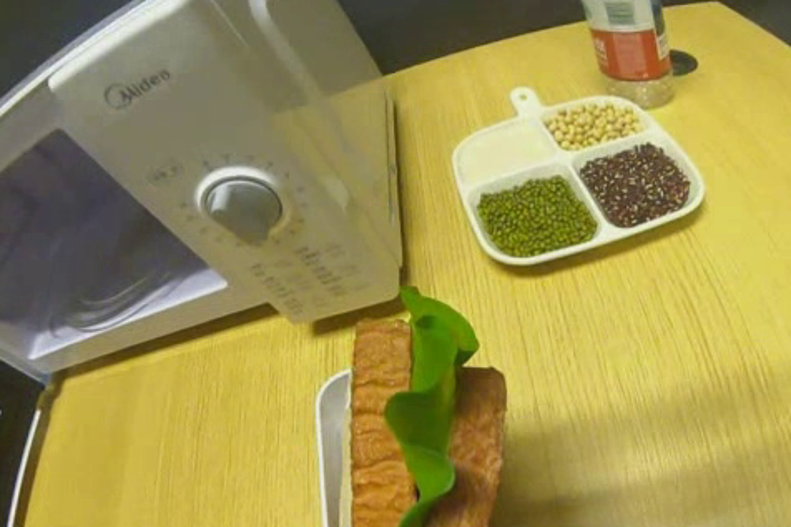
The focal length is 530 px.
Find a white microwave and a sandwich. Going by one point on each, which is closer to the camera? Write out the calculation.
White microwave: pixel (155, 198), depth: about 24.8 cm
Sandwich: pixel (429, 403), depth: about 12.3 cm
Comparison: 12.3 < 24.8
Answer: sandwich
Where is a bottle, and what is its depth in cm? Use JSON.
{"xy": [635, 24], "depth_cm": 28.9}
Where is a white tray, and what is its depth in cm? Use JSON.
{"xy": [509, 153], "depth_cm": 36.9}
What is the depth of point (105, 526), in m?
0.360
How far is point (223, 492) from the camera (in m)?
0.334
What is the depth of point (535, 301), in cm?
31.2
